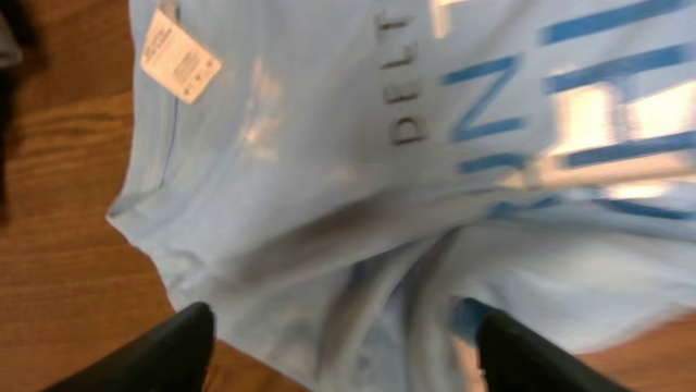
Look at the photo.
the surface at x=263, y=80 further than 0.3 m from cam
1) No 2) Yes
1)
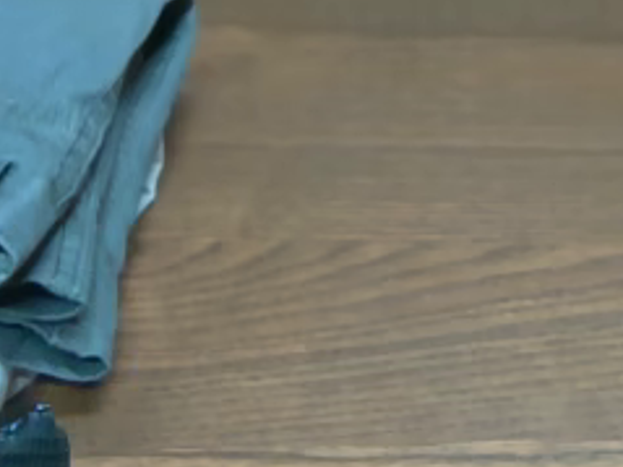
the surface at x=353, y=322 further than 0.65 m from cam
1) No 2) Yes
1)
